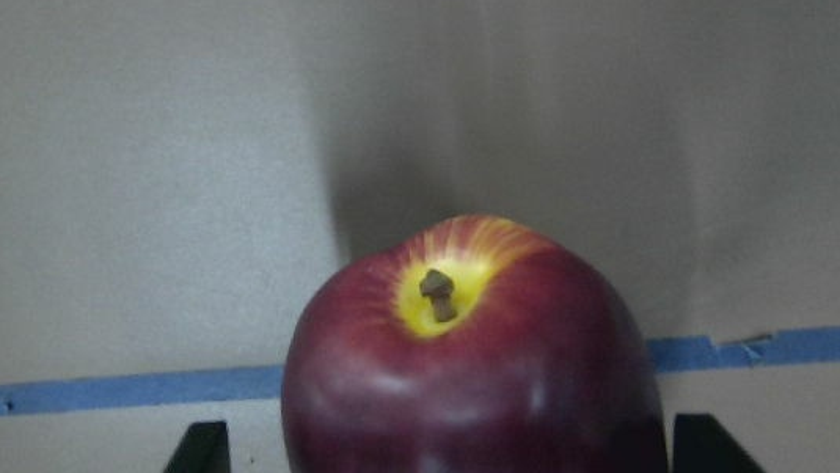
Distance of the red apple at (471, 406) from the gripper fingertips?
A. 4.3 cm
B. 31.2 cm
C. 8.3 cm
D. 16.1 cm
A
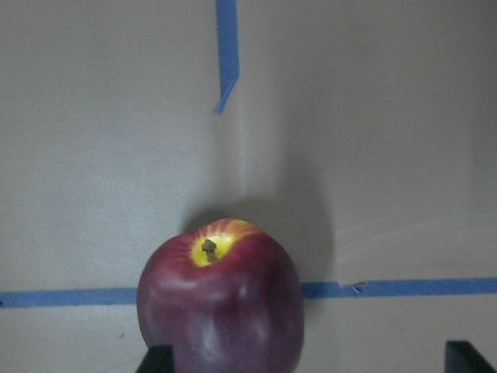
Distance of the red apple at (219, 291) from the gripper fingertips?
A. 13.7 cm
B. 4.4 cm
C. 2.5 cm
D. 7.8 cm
B
